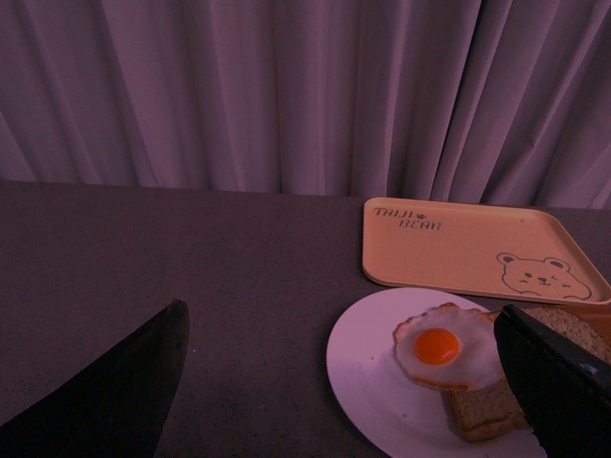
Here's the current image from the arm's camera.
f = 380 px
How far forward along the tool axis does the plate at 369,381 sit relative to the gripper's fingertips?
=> approx. 163 mm
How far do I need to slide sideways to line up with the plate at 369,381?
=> right 51 mm
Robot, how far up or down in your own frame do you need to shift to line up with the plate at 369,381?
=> down 229 mm
